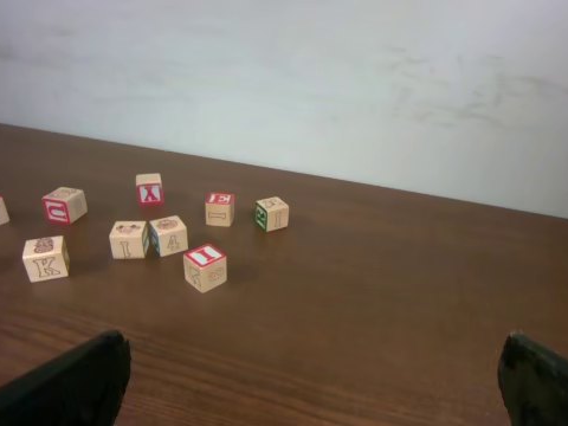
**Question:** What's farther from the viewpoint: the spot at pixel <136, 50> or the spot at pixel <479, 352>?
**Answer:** The spot at pixel <136, 50> is the more distant one.

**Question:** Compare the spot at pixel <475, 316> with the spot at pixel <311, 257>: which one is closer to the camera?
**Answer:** The spot at pixel <475, 316> is closest.

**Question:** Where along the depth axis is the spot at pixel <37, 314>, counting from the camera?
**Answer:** 34.0 centimeters or so.

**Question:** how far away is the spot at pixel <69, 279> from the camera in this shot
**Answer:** About 38.0 centimeters from the camera.

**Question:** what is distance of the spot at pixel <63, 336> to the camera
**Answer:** Roughly 32.0 centimeters.

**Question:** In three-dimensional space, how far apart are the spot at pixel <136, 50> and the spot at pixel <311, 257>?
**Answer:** The distance is about 45.3 centimeters.

